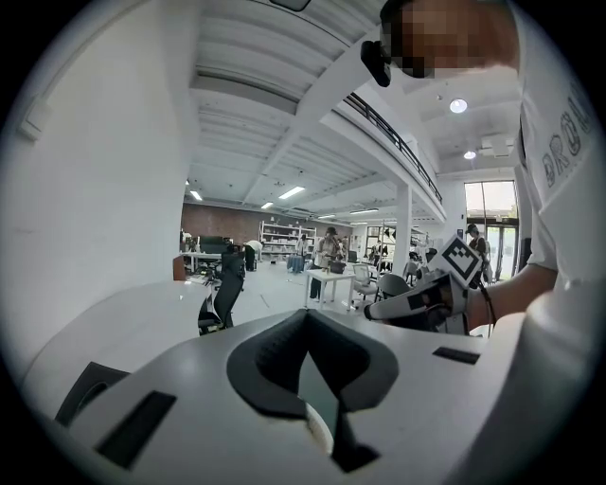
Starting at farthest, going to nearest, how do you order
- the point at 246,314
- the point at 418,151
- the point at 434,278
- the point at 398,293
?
the point at 418,151 > the point at 246,314 > the point at 398,293 > the point at 434,278

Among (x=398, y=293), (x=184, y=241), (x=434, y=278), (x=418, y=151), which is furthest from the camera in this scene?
(x=418, y=151)

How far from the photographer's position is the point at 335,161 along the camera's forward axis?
248.2cm

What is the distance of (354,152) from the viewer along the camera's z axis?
174.8cm

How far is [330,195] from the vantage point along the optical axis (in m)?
3.977

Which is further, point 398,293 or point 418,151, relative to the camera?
point 418,151

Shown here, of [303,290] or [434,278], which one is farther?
[303,290]

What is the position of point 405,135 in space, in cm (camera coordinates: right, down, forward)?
(354.1, -367.5, 365.5)

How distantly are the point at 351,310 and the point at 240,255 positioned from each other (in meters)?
2.517

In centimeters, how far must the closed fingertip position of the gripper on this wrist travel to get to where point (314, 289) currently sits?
308.9

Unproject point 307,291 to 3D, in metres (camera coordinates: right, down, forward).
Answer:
(0.076, 1.011, 2.822)

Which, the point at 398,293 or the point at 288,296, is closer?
the point at 398,293

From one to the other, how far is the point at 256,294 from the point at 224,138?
3.131 metres

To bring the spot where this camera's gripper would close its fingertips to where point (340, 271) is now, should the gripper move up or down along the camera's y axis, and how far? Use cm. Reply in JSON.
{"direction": "down", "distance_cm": 51.2}

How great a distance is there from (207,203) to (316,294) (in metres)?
4.807

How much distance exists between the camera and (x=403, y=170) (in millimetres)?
2279

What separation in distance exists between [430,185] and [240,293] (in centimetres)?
690.3

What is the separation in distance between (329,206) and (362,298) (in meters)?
3.370

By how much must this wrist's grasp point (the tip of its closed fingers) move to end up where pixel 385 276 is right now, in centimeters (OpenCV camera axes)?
(101.3, 37.5, 150.1)

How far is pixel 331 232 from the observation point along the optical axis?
2696 mm

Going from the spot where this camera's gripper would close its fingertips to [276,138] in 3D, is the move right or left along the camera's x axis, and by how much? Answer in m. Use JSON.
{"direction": "left", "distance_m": 0.436}

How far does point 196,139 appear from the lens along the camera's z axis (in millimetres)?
1511

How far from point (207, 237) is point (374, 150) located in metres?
4.104

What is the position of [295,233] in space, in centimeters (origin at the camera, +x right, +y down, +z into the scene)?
(-28.2, -30.4, 526.0)

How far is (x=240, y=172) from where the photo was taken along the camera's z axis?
317.9cm

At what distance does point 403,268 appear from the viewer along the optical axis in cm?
245.5

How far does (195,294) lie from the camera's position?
0.641 meters
